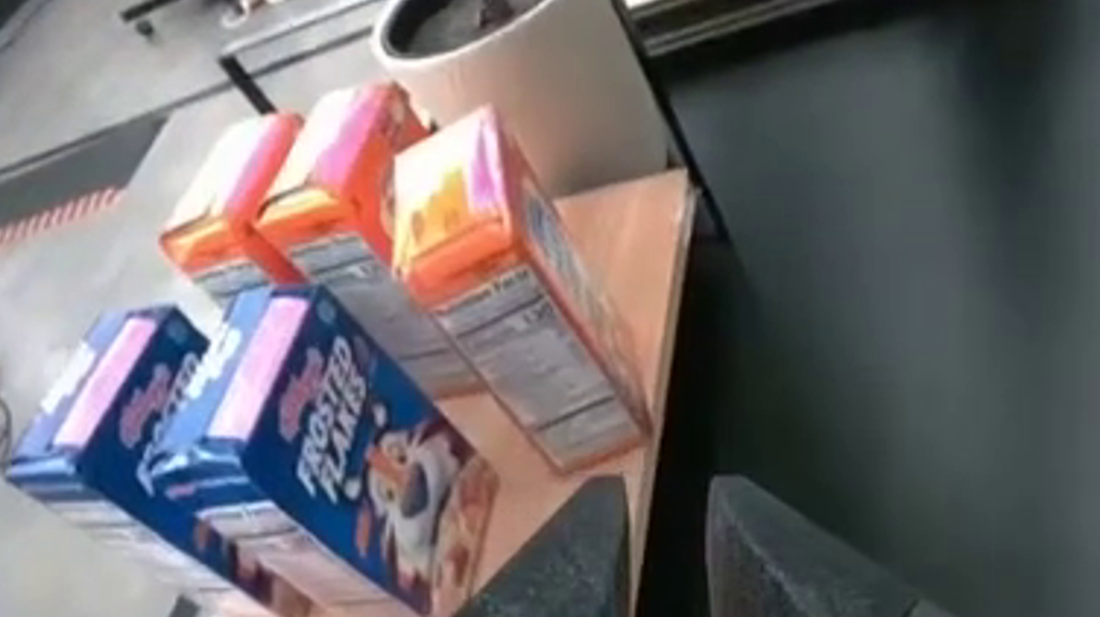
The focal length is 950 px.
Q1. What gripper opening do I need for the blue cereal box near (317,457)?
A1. It's about 8.0 cm across.

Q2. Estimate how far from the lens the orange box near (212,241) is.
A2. 37.8 cm or so.

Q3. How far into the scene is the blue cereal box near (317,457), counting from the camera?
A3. About 30.0 cm from the camera.

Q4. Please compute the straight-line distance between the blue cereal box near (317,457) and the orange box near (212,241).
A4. 12.7 cm or so.

